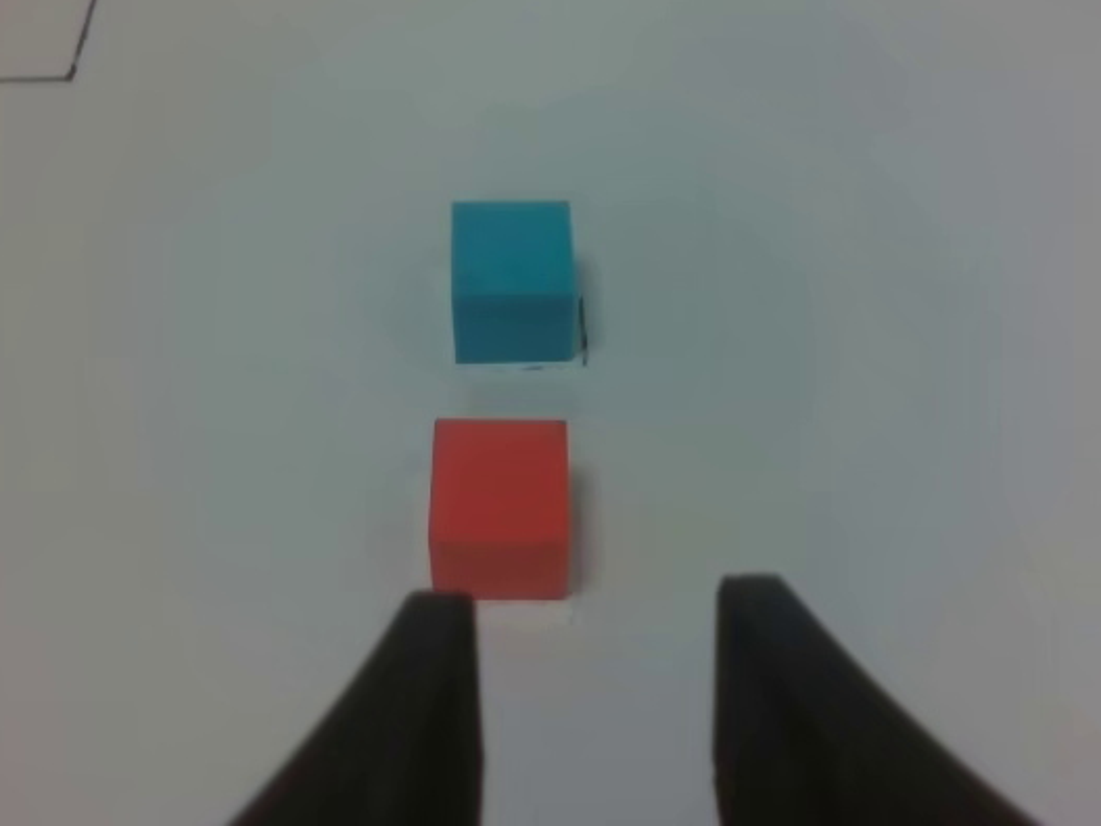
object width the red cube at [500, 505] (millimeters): 41
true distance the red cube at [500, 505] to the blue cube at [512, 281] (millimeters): 83
